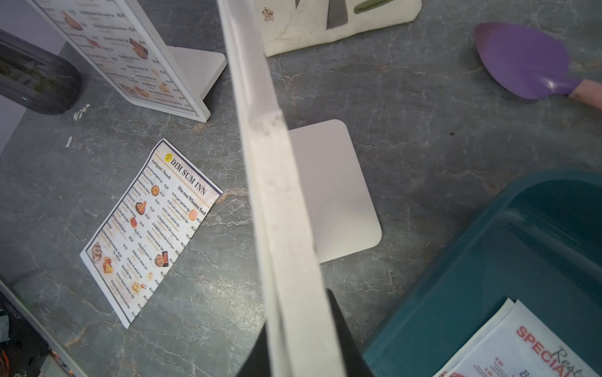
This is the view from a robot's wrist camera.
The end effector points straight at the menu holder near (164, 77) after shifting 17.2 cm to the left and 8.0 cm up.
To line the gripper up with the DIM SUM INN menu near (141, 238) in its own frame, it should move 23.2 cm to the left and 11.2 cm down.
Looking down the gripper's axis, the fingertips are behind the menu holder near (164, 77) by 22.0 cm.
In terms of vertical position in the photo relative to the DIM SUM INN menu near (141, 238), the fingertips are further down.
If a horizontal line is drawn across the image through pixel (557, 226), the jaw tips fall below it.
